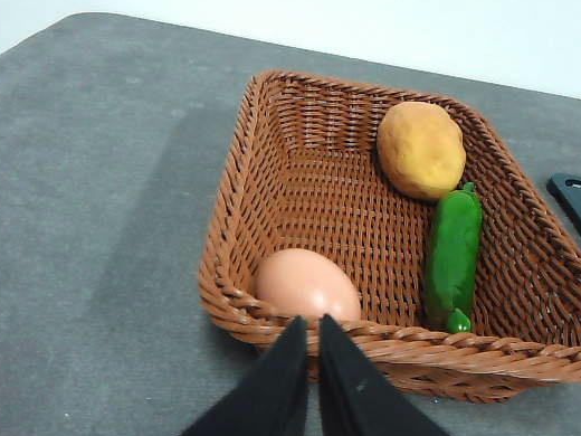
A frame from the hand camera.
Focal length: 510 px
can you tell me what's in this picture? a brown woven basket on a grey surface holds a yellow-orange roundish item, a long green vegetable and a smooth pinkish egg-shaped object, with dark gripper fingers in front.
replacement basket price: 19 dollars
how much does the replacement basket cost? 19 dollars
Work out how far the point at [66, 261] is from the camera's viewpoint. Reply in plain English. The range from the camera to the point at [66, 261] is 29.5 cm.
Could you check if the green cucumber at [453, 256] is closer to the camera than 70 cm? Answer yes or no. Yes
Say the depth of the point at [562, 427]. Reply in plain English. The distance between the lens and the point at [562, 427] is 25.1 cm.
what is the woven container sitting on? a grey surface
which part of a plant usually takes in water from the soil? the roots
